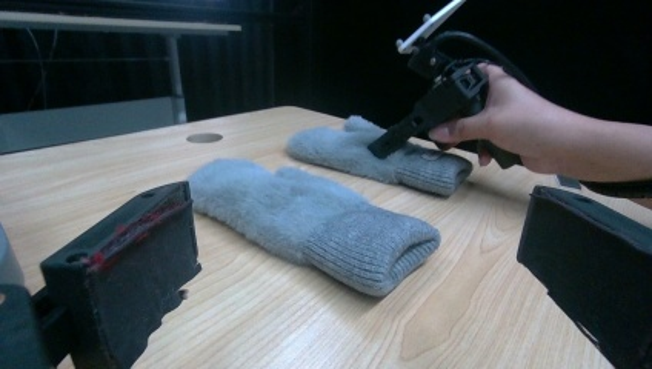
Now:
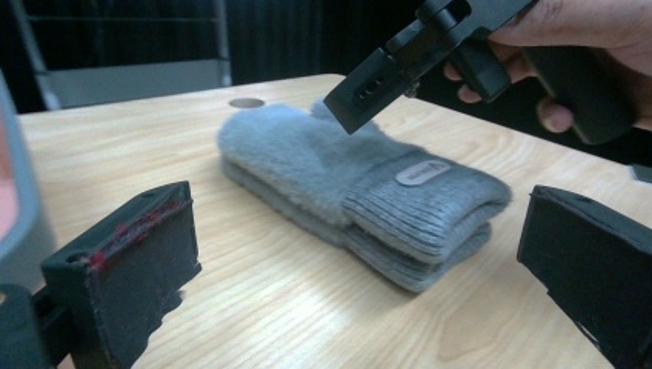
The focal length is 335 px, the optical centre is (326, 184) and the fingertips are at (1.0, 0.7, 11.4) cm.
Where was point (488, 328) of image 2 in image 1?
[443, 327]
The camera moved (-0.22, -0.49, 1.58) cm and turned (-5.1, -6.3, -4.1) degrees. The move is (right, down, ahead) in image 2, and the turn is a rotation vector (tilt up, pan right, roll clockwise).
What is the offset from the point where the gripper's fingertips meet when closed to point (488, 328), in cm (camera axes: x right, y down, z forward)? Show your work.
Same point in image 1: (443, 327)
Lens distortion: small
Without the rotation = (443, 327) rotated by (5.1, 6.3, 4.1) degrees = (471, 308)
Shift in y = 308 - 328 = -20 px
Pixels from centre = 308 - 184 = 124 px
Depth = (focal length × move down - pixels from centre × move ahead) / shift = (335 × (-0.49) - 124 × 1.58) / (-20) = (-164.15 - 195.92) / (-20) = -360.07 / (-20) = 18.0 cm
Right of the camera = (x - centre x) × depth / focal length = (488 - 326) × 18.0 / 335 = 8.7 cm
Down from the camera = (y - centre y) × depth / focal length = (328 - 184) × 18.0 / 335 = 7.7 cm
From the fingertips = (right, down, depth) - fingertips = (8.7, 7.7, 18.0) - (1.0, 0.7, 11.4) = (7.7, 7.0, 6.6) cm
Is that point where the fingertips would close? no
